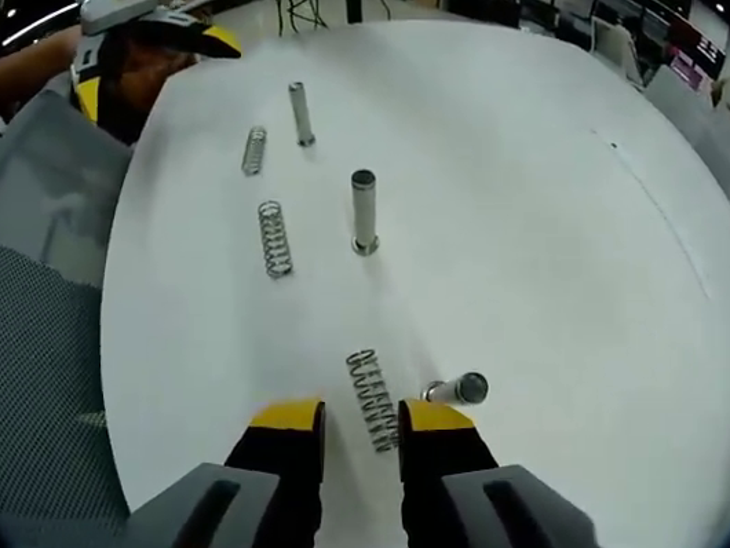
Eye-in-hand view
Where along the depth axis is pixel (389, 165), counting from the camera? 21.3 cm.
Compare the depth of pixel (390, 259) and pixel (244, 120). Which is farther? Pixel (244, 120).
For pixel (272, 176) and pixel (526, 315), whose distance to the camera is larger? Pixel (272, 176).
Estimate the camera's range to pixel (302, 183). 20.6 cm.
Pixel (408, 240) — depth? 18.1 cm.
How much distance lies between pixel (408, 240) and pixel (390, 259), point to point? 1.8 cm.
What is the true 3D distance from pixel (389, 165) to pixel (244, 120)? 16.9 cm.
